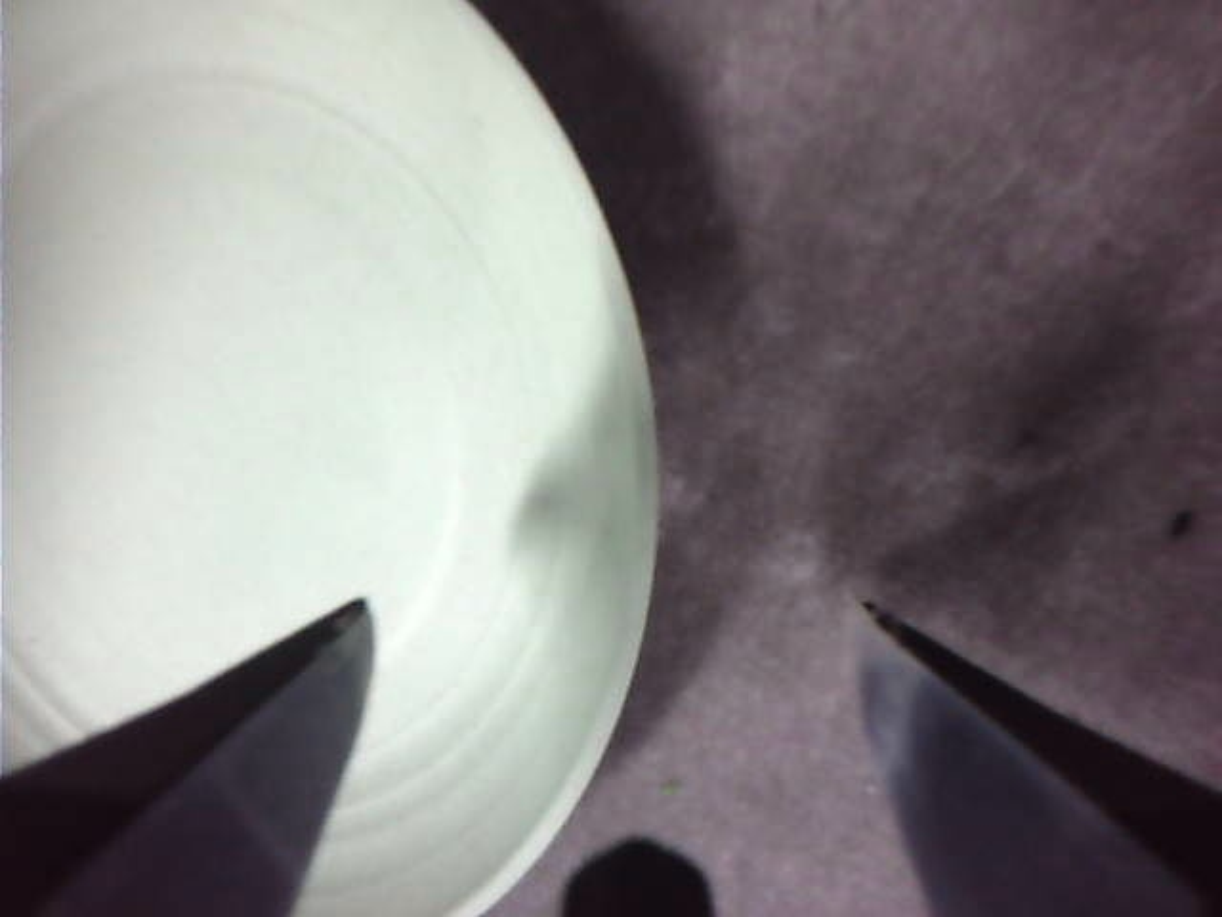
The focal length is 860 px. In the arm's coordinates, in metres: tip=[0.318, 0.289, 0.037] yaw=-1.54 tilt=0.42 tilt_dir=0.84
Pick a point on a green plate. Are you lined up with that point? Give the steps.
Green plate: pixel (631, 480)
Where the gripper would land: (632, 616)
Gap right in the image ≈ -0.001 m
Gap up in the image ≈ 0.021 m
Image right, in the arm's axes = (cos(yaw), sin(yaw)) = (cos(-1.54), sin(-1.54)) = (0.031, -1.000)
Image up, in the arm's axes = (-sin(yaw), cos(yaw)) = (1.000, 0.031)
Move = gap right × image right + gap up × image up = -0.001 × (0.031, -1.000) + 0.021 × (1.000, 0.031) = (0.021, 0.002) m
New position = tip + move = (0.318, 0.289) + (0.021, 0.002) = (0.339, 0.291) m
Distance to move = √(0.021² + 0.002²) = 0.021 m
Lined up (within 0.02 m)? 0.021 ≥ 0.02, so no
